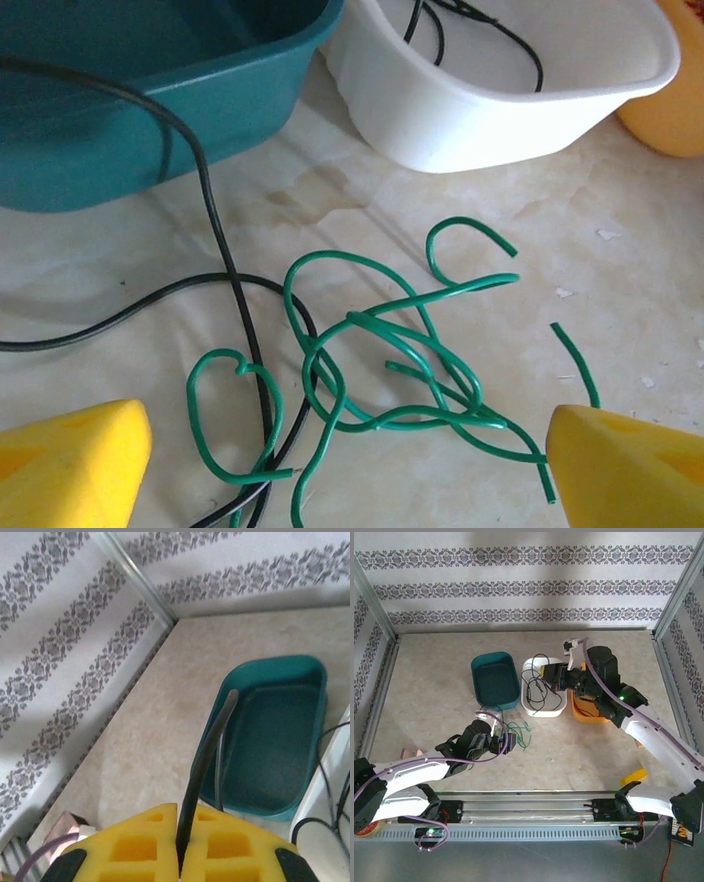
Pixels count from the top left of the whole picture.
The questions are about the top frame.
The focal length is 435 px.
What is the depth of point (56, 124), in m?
0.11
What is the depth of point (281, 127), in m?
0.21
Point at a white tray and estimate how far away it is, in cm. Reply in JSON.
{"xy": [495, 126], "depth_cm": 17.3}
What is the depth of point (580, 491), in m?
0.08
